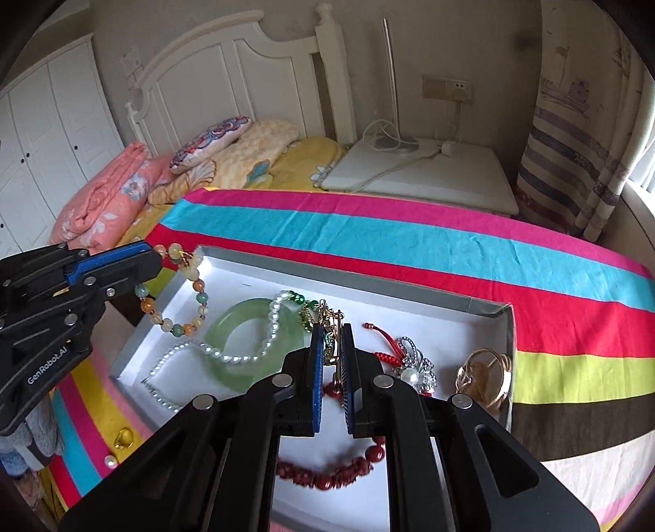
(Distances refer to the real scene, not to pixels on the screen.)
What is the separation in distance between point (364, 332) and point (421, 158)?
665mm

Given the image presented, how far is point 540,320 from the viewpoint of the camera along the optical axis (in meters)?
0.158

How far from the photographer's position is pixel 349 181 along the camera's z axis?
24.81 inches

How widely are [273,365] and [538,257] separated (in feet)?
0.902

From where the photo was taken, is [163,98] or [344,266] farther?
[163,98]

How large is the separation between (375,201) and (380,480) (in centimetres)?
28.2

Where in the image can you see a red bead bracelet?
(328, 476)

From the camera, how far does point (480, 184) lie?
1.800ft

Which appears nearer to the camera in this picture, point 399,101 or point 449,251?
point 449,251

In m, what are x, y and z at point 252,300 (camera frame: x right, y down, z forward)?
(-0.061, 0.023, 0.192)

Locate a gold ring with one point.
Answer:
(123, 437)

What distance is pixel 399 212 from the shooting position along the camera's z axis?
0.277 m

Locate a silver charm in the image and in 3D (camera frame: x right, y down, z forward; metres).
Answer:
(410, 361), at (0.053, 0.059, 0.152)

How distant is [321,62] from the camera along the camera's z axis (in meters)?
0.675

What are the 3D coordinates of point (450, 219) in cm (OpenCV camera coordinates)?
(13.6, -5.8, 25.7)

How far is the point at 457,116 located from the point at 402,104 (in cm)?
20.1

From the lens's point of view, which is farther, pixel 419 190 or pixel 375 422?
pixel 419 190

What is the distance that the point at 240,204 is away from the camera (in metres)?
0.350

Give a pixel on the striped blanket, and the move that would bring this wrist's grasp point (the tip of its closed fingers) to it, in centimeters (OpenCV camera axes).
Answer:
(369, 236), offset (4.0, -7.2, 12.9)

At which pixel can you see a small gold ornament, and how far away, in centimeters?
(330, 320), 13.8 centimeters

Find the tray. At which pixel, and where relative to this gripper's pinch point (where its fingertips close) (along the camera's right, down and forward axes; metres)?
(507, 328), offset (0.119, 0.002, 0.007)

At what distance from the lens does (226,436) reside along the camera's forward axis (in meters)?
0.057

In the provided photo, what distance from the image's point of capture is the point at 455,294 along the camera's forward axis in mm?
158
